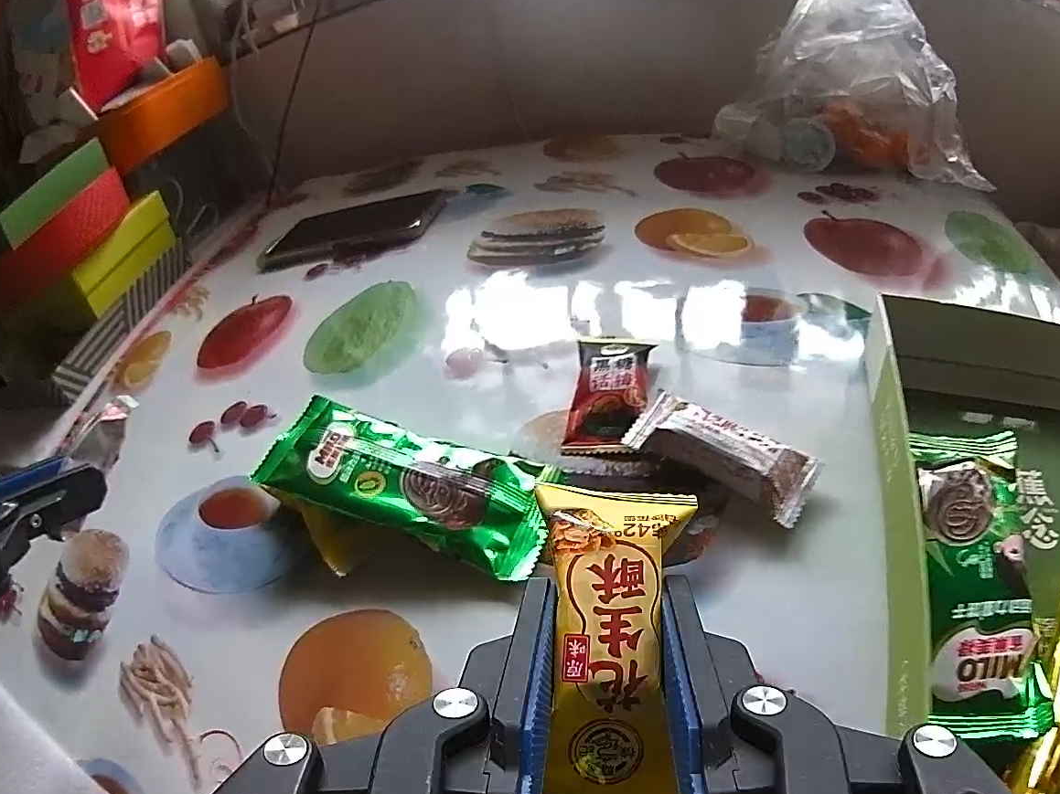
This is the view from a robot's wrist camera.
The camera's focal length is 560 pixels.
If the red packet @ (x=609, y=402) rolls and bumps the Milo bar, does the Milo bar get pushed right or left as the camera sees it?
right
Suppose the red packet @ (x=609, y=402) is to be moved into the Milo bar's column of the photo. Is the needed shift toward the left?
no
If objects were handed over in order from the top of the image to the bottom, which of the red packet @ (x=609, y=402) or the yellow candy @ (x=614, y=632) would be handed over first?
the red packet
